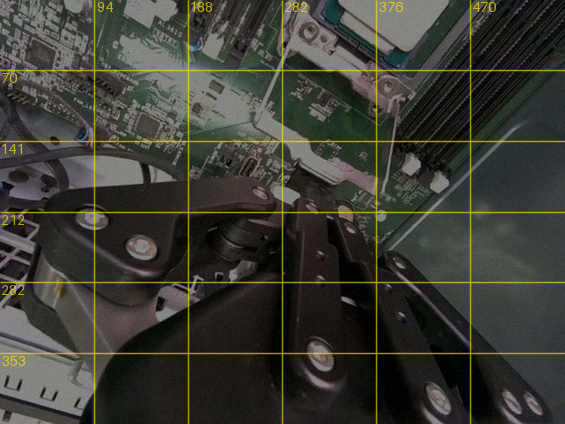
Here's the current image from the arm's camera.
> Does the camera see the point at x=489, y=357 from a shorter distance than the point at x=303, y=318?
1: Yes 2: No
2
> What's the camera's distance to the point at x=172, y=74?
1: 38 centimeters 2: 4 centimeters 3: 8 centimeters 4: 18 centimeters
4
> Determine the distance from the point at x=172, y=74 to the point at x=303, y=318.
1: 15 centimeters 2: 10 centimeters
1
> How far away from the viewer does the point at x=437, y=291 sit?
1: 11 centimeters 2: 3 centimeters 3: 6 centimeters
1
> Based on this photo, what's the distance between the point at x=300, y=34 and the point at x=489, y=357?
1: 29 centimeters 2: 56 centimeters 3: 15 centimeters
3
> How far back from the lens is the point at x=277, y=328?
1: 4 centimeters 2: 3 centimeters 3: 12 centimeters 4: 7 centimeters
4
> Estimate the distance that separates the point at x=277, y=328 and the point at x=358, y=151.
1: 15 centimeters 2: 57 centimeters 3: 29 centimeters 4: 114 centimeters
1
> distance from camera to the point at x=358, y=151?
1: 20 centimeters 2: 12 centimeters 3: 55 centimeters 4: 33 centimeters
1
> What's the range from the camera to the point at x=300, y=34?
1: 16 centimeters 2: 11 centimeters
1
